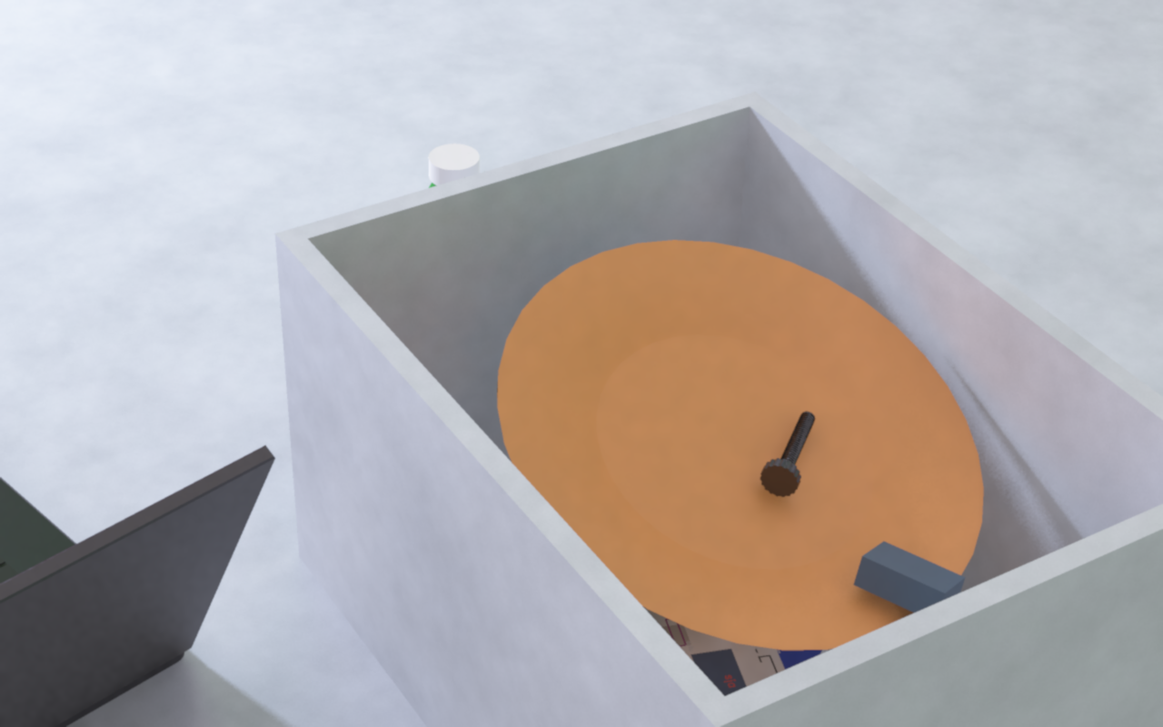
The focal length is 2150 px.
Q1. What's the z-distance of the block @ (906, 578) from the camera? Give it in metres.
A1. Approx. 0.993 m.

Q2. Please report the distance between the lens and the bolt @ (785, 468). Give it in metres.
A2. Approx. 1.037 m.

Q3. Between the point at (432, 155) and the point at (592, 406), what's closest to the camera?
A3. The point at (592, 406).

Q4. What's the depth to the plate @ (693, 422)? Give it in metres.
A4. Approx. 1.067 m.

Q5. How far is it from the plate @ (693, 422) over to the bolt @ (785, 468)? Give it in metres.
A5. Approx. 0.056 m.

